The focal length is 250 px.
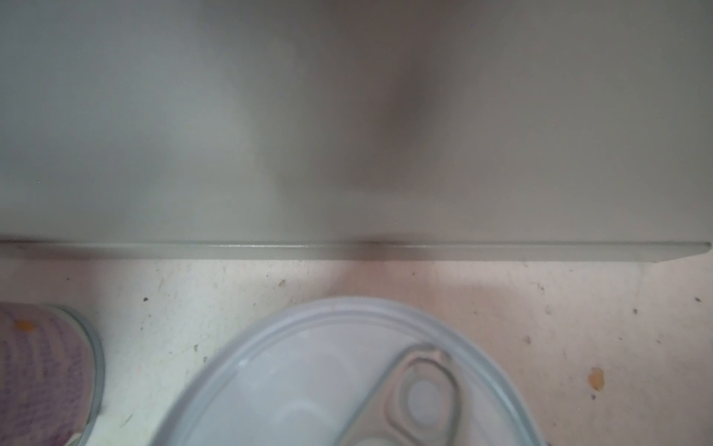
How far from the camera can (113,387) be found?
0.10 meters

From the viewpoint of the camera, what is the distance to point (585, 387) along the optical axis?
9.6cm

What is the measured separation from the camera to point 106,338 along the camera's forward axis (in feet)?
0.36

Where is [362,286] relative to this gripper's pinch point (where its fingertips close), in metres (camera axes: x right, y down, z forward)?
(0.010, -0.023, 0.017)

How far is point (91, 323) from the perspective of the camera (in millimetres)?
112

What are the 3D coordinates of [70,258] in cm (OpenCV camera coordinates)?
(-13.2, 1.7, 12.1)

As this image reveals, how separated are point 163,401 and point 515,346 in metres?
0.14

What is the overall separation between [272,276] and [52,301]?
10.3 centimetres

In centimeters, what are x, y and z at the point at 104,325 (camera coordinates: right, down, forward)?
(-10.6, 4.3, 11.2)

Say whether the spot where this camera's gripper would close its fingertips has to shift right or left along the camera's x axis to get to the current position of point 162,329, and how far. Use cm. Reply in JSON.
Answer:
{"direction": "left", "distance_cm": 7.8}

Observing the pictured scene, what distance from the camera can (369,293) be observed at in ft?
0.36

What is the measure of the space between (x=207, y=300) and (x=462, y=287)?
4.49 inches

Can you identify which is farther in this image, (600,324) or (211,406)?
(600,324)

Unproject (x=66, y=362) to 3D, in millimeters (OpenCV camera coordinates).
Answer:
(-105, 50, 95)

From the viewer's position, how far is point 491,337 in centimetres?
10.3

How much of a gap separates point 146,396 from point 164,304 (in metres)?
0.03

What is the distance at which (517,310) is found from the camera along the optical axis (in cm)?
10.6

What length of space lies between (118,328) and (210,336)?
4.3cm

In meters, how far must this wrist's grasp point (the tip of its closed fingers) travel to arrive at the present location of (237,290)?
0.06

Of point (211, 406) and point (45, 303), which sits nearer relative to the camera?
point (211, 406)

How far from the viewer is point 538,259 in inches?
4.28

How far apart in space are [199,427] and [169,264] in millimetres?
80

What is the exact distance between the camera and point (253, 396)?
0.08 meters

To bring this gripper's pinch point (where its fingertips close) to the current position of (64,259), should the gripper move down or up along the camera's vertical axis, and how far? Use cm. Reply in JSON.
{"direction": "up", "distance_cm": 3.4}

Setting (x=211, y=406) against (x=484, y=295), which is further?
(x=484, y=295)
